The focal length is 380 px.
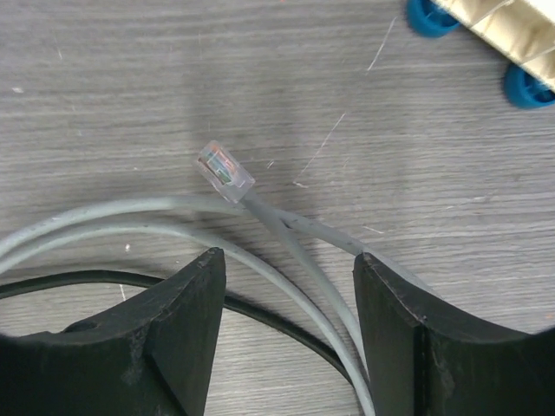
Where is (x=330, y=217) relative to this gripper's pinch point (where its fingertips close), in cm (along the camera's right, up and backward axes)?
(2.4, 1.5, -5.0)

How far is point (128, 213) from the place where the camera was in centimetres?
19.5

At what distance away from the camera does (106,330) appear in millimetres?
72

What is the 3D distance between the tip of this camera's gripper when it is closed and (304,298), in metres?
0.061

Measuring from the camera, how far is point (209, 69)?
0.606 feet

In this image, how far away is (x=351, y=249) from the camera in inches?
7.79

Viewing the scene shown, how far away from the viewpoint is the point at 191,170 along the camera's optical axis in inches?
7.57

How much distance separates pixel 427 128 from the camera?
193 mm

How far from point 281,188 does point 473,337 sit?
0.143m

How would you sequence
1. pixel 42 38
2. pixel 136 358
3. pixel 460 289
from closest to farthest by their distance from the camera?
pixel 136 358 → pixel 42 38 → pixel 460 289

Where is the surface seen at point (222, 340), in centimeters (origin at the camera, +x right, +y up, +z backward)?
(-3.0, -7.3, -20.8)

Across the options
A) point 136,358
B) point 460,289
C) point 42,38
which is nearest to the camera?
point 136,358

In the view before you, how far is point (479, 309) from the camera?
0.211 metres

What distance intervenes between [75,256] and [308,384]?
145 mm

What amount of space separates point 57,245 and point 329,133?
0.150 metres

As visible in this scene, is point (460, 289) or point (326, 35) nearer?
point (326, 35)

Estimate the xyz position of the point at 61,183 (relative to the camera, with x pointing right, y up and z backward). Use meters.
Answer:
(-0.107, 0.012, -0.191)

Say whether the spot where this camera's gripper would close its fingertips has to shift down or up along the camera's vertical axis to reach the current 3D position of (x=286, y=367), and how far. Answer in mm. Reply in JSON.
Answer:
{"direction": "down", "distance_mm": 71}

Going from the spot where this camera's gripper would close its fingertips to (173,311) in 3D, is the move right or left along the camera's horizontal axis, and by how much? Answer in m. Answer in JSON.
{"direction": "left", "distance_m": 0.028}

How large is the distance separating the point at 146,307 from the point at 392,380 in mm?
61

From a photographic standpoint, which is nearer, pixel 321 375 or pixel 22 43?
pixel 22 43

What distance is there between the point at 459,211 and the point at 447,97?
6.1 cm

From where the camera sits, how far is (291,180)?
19.5 centimetres

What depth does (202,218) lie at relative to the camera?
0.197m

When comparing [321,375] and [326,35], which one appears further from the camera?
[321,375]

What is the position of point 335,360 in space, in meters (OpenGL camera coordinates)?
(0.033, -0.087, -0.209)

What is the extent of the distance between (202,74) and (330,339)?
0.154 meters
